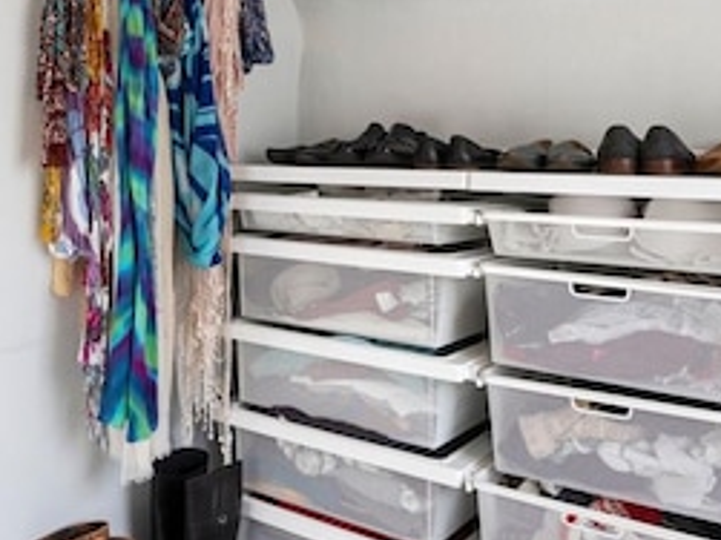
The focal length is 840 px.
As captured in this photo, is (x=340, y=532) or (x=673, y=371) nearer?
(x=673, y=371)

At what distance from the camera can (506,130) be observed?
7.25ft

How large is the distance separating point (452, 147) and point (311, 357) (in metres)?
0.56

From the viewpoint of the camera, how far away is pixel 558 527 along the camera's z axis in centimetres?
173

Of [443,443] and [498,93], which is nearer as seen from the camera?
[443,443]

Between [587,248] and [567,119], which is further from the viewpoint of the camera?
[567,119]

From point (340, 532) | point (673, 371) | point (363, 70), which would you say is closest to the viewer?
point (673, 371)

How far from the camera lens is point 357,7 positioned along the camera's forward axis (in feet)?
7.59

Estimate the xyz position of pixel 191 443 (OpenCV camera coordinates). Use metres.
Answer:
(-0.42, 0.42, 2.11)

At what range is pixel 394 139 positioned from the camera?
1.93 meters

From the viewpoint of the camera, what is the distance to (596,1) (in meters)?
2.06

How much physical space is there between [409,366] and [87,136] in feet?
2.56

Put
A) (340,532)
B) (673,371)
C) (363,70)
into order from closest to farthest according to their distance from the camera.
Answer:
(673,371), (340,532), (363,70)

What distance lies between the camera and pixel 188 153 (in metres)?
1.79

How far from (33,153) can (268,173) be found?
21.8 inches

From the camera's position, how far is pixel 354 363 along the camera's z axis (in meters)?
1.86

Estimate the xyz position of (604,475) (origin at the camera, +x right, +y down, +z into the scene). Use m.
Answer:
(0.42, 0.35, 1.68)

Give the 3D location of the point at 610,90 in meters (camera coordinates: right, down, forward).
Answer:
(0.57, -0.43, 2.09)

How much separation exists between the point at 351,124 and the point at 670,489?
121 cm

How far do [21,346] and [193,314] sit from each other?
16.8 inches

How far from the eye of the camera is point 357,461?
188cm

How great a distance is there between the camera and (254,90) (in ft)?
7.31

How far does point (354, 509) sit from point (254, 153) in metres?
0.93
